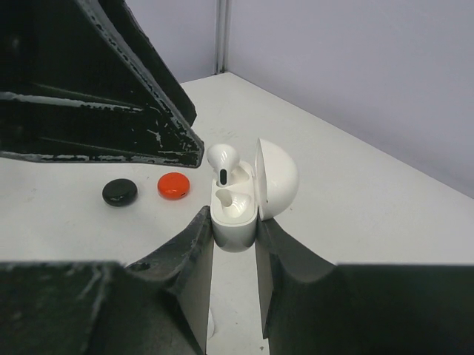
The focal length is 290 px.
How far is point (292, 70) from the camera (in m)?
0.722
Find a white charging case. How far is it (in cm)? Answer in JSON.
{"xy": [248, 195], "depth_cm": 12.6}
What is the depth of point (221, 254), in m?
0.373
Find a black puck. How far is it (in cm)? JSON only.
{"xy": [118, 193], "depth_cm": 41.1}
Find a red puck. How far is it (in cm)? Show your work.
Position in the image: (173, 185)
Edge pixels: (157, 186), (189, 186)
Size in the image = 189 - 157 = 32 px
True size ≈ 4.9 cm
Depth = focal length · true size / size in the image = 290 · 4.9 / 32 = 44.4 cm
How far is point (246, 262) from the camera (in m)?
0.368
